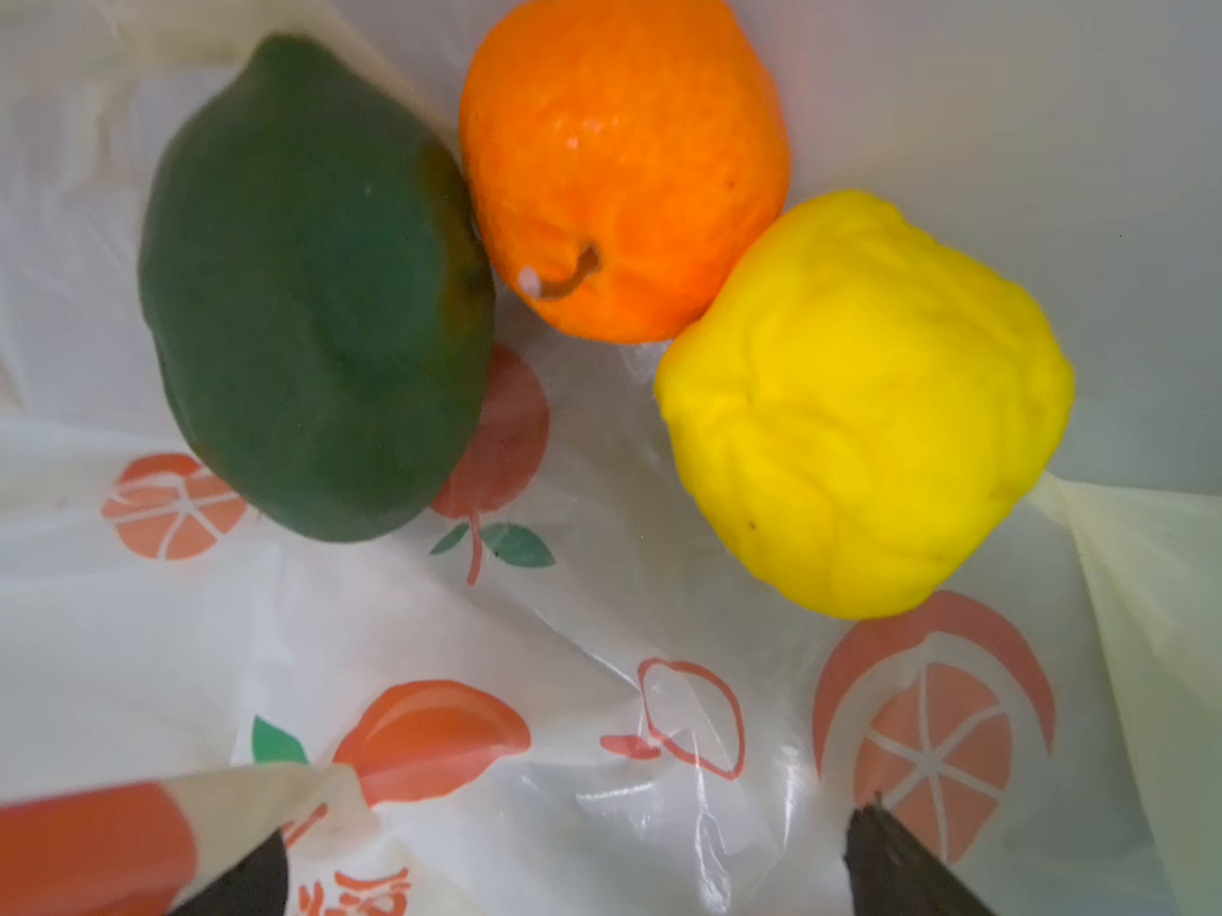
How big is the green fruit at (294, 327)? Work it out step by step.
True size ≈ 7.5 cm
Endpoints: (192, 448), (446, 150)
Size in pixels = sqrt((446 - 192)^2 + (448 - 150)^2) = 392 px
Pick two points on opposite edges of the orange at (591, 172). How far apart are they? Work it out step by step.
True size ≈ 6.2 cm
Endpoints: (481, 231), (771, 79)
Size in pixels = sqrt((771 - 481)^2 + (231 - 79)^2) = 327 px
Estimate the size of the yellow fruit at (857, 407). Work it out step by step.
True size ≈ 6.0 cm
Endpoints: (719, 295), (999, 521)
Size in pixels = sqrt((999 - 719)^2 + (521 - 295)^2) = 360 px
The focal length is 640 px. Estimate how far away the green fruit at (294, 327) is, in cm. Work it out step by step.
Depth = focal length * true size / size in pixels = 640 * 7.5 / 392 = 12.2 cm
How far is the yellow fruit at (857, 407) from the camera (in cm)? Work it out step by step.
Depth = focal length * true size / size in pixels = 640 * 6.0 / 360 = 10.7 cm
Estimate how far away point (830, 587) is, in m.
0.114
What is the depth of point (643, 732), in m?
0.167
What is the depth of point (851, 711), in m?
0.161
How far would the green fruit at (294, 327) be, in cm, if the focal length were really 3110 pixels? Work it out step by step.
Depth = focal length * true size / size in pixels = 3110 * 7.5 / 392 = 59.5 cm
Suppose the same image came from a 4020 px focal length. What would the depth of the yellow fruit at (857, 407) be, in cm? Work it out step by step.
Depth = focal length * true size / size in pixels = 4020 * 6.0 / 360 = 67.0 cm
